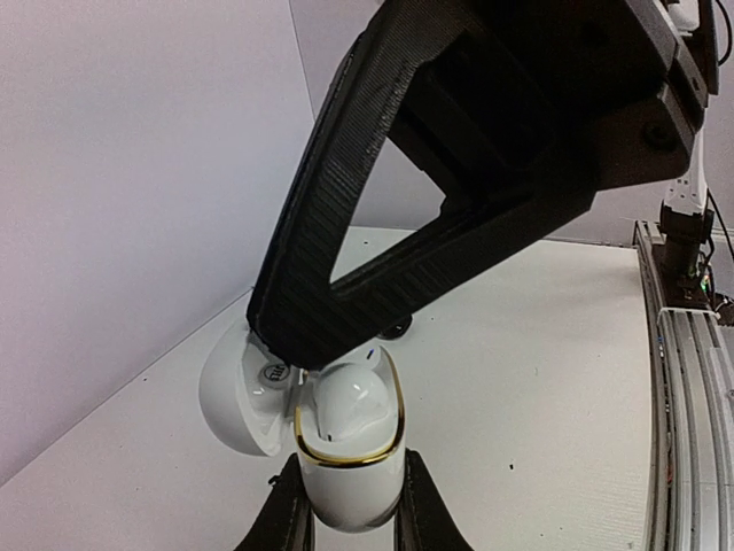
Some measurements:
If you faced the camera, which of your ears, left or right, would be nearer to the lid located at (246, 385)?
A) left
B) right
B)
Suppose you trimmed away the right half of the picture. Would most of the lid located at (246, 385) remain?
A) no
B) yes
B)
